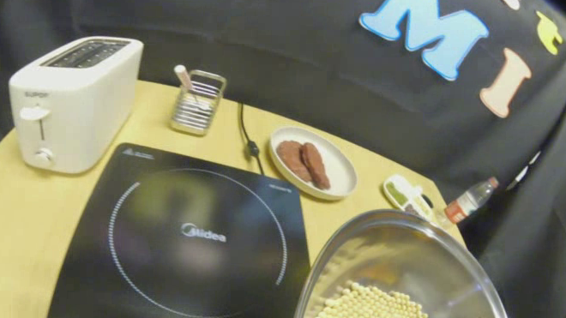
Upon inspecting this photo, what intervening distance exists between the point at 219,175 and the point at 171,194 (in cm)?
8.3

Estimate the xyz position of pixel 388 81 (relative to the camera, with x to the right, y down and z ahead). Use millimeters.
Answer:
(305, -267, 732)

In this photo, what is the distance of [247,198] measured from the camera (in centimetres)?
37.7

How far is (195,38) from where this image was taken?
1.896ft

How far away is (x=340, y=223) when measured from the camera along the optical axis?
509 mm

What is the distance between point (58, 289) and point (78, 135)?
0.22m

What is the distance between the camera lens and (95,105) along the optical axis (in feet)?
0.96

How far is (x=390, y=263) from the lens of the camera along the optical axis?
0.739 ft

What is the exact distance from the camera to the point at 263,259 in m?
0.31

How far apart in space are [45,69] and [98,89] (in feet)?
0.30

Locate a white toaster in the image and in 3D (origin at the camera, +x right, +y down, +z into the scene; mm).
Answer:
[73,104], at (-241, -94, 255)

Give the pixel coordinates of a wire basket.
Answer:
(197, 92)

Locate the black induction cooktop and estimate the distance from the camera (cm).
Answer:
(176, 249), 26.5 cm

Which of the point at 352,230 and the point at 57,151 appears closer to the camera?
the point at 352,230

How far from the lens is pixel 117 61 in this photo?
0.32 meters

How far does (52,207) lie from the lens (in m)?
0.27

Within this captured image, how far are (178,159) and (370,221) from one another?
0.29m

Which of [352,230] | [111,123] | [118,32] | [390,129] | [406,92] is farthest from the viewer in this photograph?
[390,129]

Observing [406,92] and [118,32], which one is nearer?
[118,32]

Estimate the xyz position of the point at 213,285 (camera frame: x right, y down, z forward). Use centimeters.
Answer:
(-7.2, 14.9, 25.0)

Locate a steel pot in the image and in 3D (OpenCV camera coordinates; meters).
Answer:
[407, 249], at (0.123, 0.090, 0.230)
